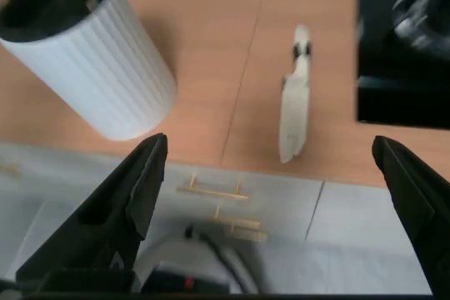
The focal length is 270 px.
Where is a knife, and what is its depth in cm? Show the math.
Location: (295, 108)
Opposite edges: (282, 93), (309, 94)
Size in the image = √((309 - 282)² + (94 - 93)²) = 27 px
Physical size ≈ 4.5 cm
Depth = focal length · physical size / size in the image = 270 · 4.5 / 27 = 45.0 cm
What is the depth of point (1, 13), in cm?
30.9
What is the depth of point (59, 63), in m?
0.30
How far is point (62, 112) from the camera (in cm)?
49.2
